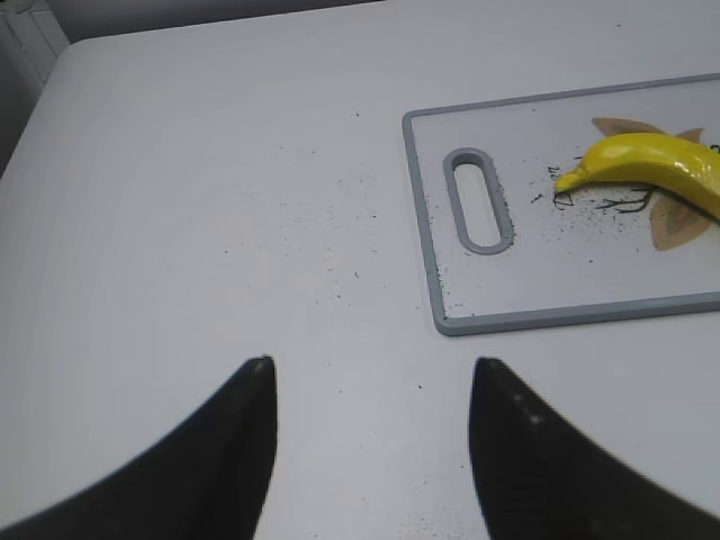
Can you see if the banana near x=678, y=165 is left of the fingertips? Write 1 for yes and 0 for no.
0
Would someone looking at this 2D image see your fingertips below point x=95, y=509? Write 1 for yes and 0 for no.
0
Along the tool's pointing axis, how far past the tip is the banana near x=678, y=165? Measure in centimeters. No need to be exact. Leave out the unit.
29
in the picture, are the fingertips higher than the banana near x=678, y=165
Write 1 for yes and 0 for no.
0
